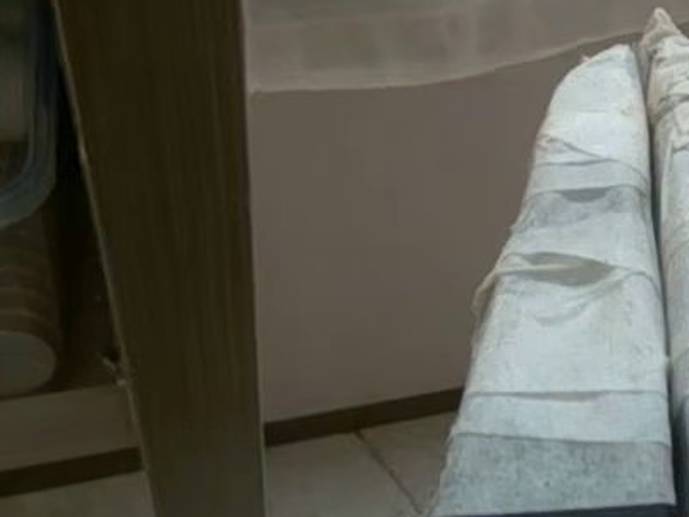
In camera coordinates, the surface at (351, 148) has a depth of 73.4 cm.
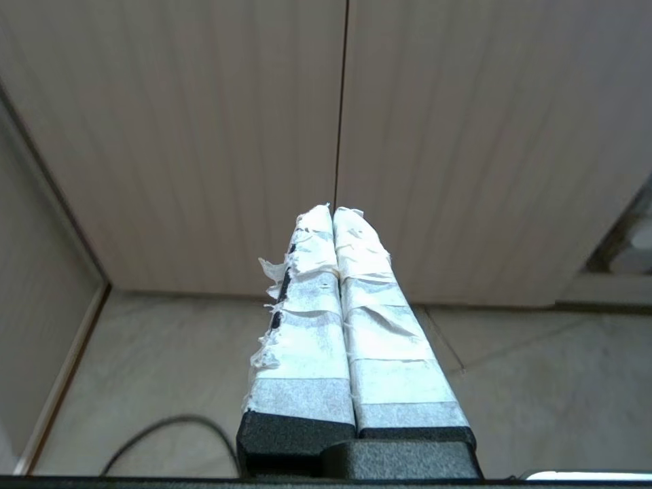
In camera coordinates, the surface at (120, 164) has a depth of 63.1 cm.
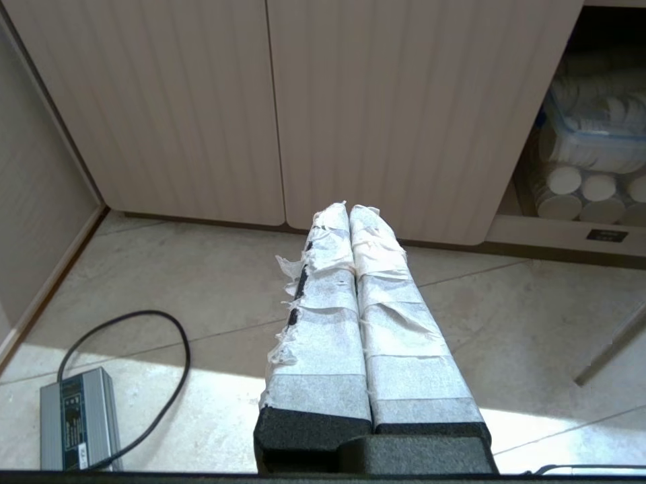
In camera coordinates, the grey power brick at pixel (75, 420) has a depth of 70.1 cm.
